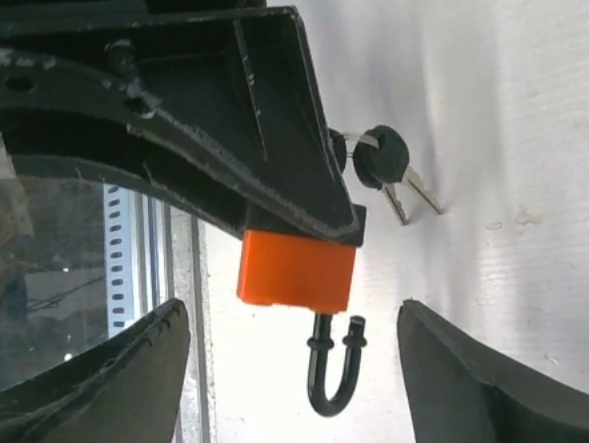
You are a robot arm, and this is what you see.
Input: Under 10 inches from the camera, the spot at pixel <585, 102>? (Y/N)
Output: Y
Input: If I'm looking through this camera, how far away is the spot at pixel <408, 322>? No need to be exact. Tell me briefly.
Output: Approximately 5 inches.
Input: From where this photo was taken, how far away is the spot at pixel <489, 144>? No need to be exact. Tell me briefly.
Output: Depth: 9 inches.
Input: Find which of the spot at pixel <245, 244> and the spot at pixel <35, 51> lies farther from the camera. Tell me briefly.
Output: the spot at pixel <245, 244>
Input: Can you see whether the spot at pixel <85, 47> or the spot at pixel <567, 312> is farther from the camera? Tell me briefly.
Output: It's the spot at pixel <567, 312>.
